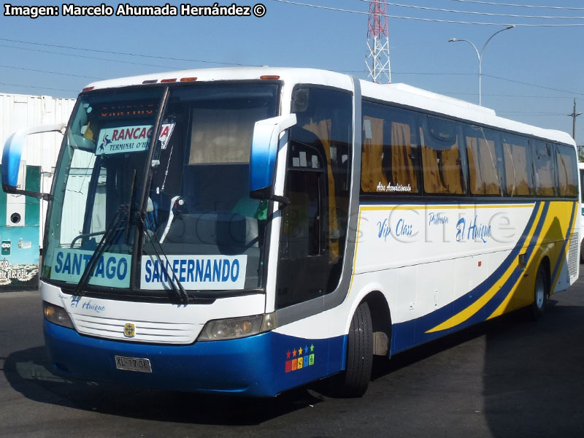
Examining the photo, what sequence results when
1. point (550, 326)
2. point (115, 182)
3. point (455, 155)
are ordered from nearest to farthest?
point (115, 182), point (455, 155), point (550, 326)

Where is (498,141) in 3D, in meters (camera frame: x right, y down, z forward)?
(3.15, -1.19, 11.97)

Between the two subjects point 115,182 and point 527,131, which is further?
point 527,131

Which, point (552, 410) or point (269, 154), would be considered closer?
point (269, 154)

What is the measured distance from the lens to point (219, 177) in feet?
21.4

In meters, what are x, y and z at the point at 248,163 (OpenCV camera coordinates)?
(-0.36, -0.46, 6.50)

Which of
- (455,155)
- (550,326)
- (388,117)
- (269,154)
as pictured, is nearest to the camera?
(269,154)

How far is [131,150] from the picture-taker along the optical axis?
6801 mm

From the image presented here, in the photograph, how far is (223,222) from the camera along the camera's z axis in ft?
20.8

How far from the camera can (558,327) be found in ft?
42.1

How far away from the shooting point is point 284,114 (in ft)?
21.3

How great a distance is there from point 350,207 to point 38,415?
3.47m

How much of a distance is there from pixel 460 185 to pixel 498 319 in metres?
4.58

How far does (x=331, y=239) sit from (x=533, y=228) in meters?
6.83

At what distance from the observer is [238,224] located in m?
6.34

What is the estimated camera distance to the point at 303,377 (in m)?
6.81

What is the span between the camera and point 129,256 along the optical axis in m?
6.45

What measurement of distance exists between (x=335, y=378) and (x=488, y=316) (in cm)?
449

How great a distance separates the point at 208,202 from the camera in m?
6.43

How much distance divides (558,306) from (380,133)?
8702mm

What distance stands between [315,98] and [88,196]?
2.23 m

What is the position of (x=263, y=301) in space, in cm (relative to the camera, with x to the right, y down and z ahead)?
(-22, 65, 621)

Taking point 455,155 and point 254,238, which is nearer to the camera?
point 254,238
